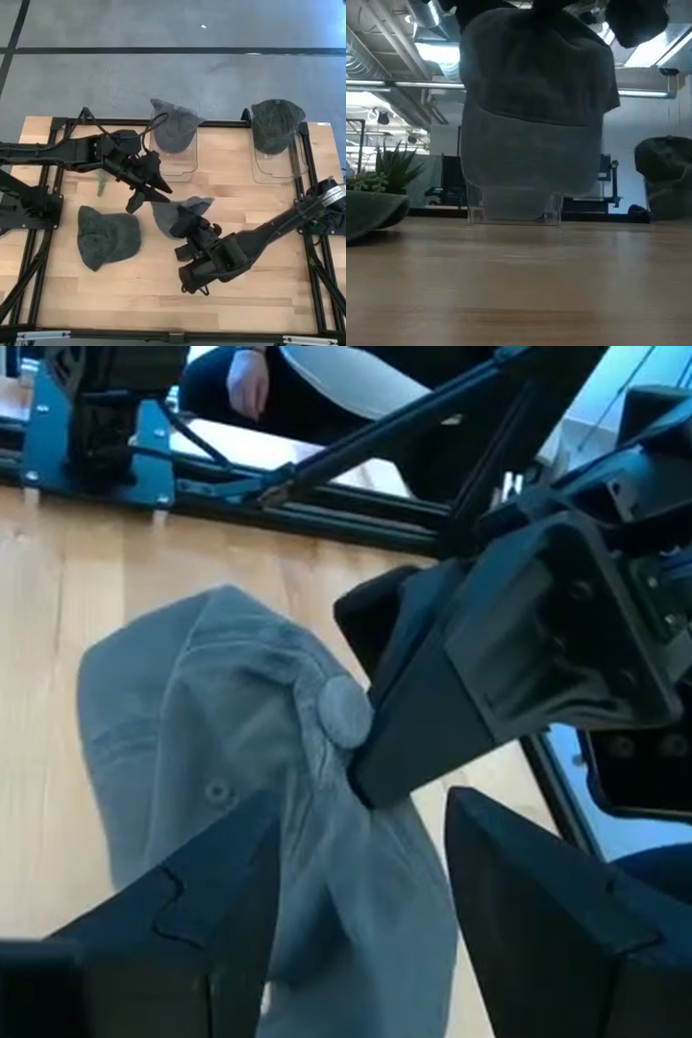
| forward distance from the gripper tips along the tool axis to the top button near (340, 709) (cm) | 4.4 |
